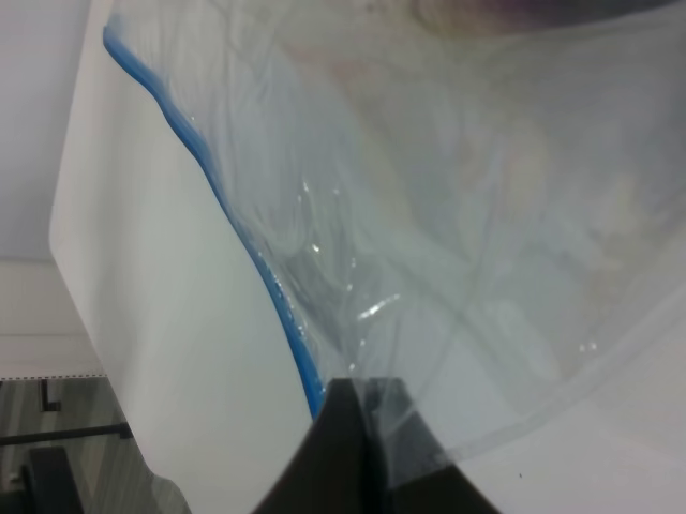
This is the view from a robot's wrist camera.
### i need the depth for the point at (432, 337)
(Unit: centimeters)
24.0

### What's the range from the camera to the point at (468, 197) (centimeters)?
23.2

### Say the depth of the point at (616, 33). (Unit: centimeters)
19.0

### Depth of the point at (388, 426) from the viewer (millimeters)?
97

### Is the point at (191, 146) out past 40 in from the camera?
No.

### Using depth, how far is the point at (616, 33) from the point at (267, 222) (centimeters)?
19.2

